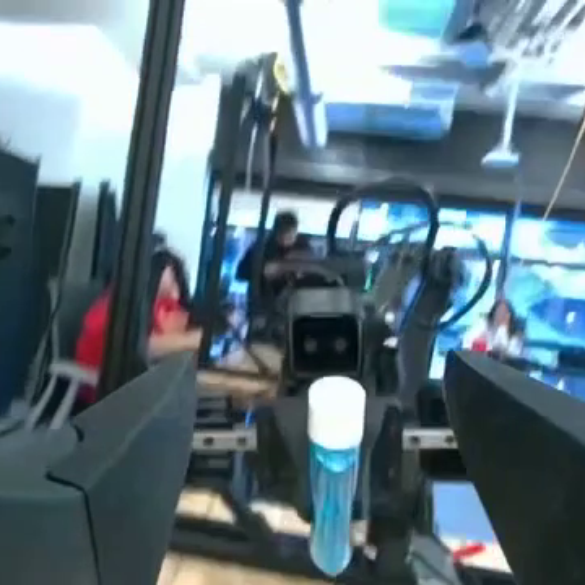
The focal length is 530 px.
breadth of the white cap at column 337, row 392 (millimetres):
23
